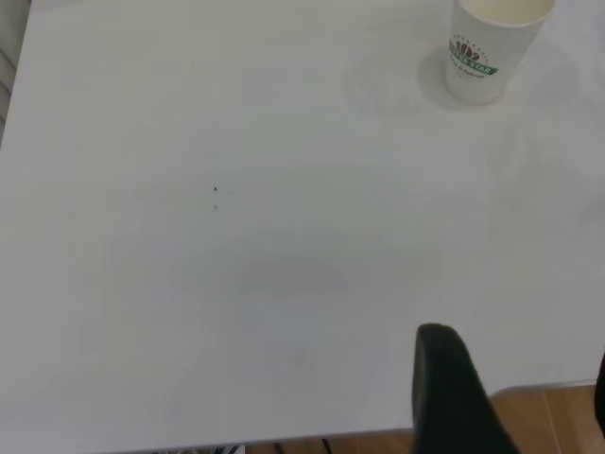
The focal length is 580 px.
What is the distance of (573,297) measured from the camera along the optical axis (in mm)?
512

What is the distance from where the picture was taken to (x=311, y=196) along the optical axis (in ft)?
1.834

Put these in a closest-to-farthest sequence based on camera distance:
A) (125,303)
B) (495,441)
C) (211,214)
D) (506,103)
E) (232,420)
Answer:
1. (495,441)
2. (232,420)
3. (125,303)
4. (211,214)
5. (506,103)

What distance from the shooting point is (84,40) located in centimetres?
64.8

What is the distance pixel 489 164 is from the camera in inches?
22.50

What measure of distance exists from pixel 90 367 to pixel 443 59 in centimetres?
46.8

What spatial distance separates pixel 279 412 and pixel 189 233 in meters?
0.185

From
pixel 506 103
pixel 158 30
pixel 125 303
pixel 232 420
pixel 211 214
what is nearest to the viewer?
pixel 232 420

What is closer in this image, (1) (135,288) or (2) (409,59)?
(1) (135,288)

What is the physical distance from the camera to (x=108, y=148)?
58.6 centimetres

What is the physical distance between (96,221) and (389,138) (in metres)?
0.297

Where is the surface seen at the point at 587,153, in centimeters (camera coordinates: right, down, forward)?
(27.4, -7.9, 57.6)

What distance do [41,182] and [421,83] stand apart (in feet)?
1.304

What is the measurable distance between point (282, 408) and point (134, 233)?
0.698 ft

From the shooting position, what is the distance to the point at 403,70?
2.047 feet

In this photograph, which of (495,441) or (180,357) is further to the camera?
(180,357)

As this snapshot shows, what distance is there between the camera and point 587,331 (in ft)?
1.625

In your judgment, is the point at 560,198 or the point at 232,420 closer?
the point at 232,420

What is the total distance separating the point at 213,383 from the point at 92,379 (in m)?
0.101

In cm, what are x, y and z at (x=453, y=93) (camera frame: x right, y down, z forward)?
(15.0, -14.7, 60.5)

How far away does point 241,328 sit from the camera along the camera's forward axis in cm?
50.3

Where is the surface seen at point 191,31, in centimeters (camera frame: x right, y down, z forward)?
(-13.1, -22.6, 65.1)

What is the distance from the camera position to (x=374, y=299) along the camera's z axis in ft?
1.683
